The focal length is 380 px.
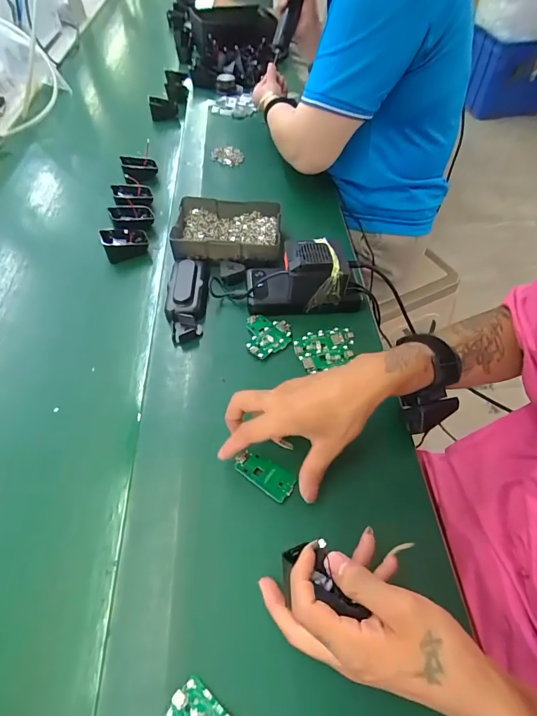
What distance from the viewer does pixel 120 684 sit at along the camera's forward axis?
28.2 centimetres

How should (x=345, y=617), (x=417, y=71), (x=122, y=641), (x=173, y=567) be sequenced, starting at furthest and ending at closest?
(x=417, y=71)
(x=173, y=567)
(x=122, y=641)
(x=345, y=617)

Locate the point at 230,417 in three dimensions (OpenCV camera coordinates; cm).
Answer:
(-3.8, 6.0, 38.2)

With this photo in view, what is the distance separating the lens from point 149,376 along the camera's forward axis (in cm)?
45.8

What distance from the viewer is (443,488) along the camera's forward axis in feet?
1.541

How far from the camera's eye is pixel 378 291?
33.08 inches

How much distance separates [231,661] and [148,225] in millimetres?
601

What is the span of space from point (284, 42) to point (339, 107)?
0.326 metres

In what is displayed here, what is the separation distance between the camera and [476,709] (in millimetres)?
223

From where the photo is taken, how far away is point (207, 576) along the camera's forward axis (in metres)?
0.339

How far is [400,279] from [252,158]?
0.415 m

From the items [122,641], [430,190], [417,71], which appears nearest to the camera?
[122,641]

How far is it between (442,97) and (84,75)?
1.296 metres

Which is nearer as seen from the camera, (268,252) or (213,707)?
(213,707)

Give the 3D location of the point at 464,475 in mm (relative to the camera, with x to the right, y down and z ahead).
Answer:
(244, 146, 471)

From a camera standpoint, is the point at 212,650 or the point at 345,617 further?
the point at 212,650

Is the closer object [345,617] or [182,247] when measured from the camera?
[345,617]

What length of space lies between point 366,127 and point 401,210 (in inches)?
6.92

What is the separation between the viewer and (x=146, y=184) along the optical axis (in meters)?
0.705

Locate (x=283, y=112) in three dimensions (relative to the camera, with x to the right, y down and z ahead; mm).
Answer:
(27, -433, 669)

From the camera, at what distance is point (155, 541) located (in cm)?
34.9

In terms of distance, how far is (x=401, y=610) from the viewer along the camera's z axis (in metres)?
0.252

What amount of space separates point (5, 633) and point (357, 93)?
91.4cm
